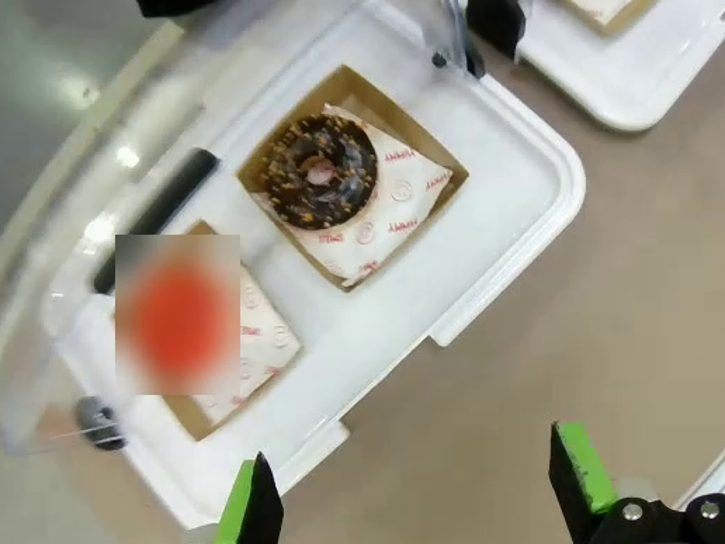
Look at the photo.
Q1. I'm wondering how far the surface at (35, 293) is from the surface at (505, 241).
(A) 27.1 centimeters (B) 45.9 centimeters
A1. (B) 45.9 centimeters

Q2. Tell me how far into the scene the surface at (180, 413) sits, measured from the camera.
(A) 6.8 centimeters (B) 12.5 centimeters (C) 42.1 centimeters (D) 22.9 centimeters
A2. (C) 42.1 centimeters

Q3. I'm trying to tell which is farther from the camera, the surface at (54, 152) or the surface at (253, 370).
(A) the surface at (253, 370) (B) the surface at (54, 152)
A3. (B) the surface at (54, 152)

